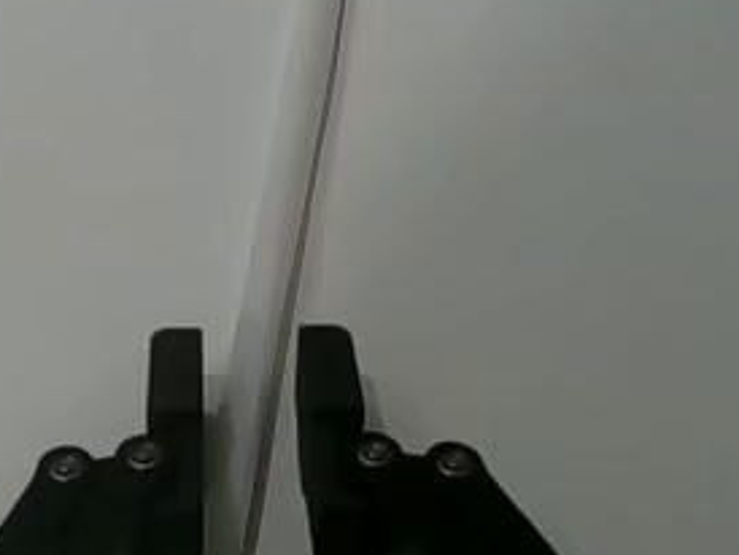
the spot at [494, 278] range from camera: 8.2 inches.
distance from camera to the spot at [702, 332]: 8.2 inches.
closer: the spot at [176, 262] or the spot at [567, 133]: The spot at [176, 262].
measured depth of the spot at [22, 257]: 7.7 inches.
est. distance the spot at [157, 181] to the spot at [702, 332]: 4.2 inches.
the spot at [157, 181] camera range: 8.3 inches.
